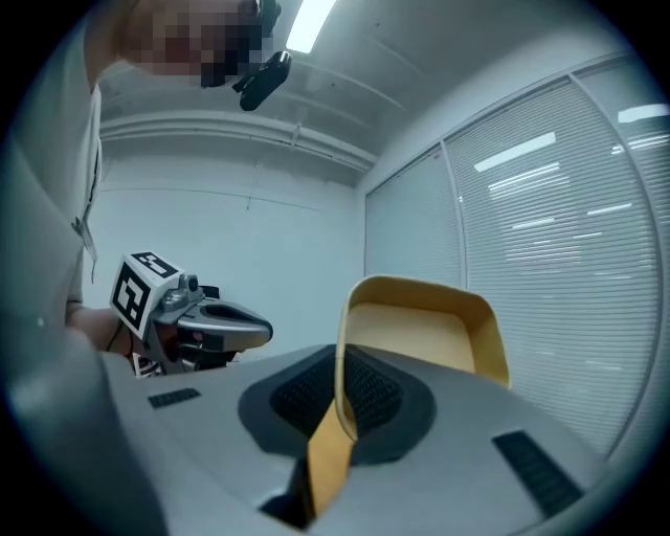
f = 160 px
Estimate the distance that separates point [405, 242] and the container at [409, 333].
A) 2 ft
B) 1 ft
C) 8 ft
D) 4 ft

D

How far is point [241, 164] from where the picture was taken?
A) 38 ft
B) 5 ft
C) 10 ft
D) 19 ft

B

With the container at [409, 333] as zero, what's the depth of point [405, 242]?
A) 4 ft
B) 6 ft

A

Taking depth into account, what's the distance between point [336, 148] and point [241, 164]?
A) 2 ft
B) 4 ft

B

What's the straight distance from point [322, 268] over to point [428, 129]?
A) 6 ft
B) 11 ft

A

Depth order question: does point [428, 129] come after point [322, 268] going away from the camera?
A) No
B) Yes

A

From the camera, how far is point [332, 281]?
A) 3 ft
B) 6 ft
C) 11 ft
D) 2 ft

B

